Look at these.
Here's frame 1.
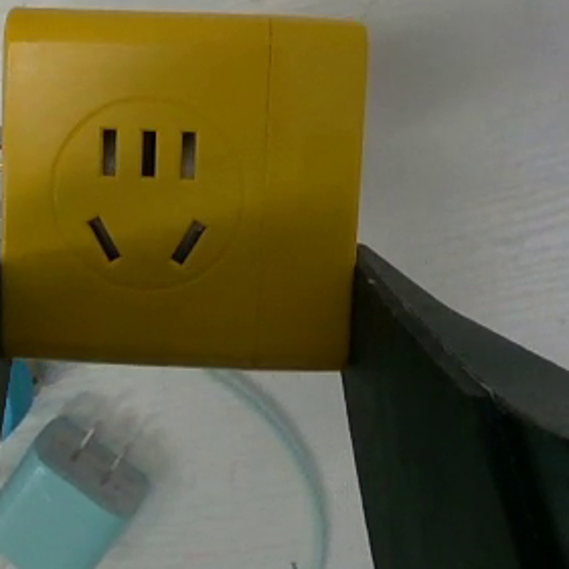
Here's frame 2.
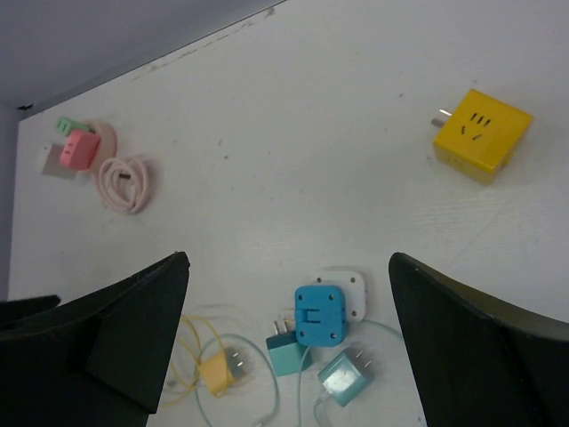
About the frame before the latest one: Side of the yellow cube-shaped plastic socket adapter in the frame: left.
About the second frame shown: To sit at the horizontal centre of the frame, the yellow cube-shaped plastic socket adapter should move left.
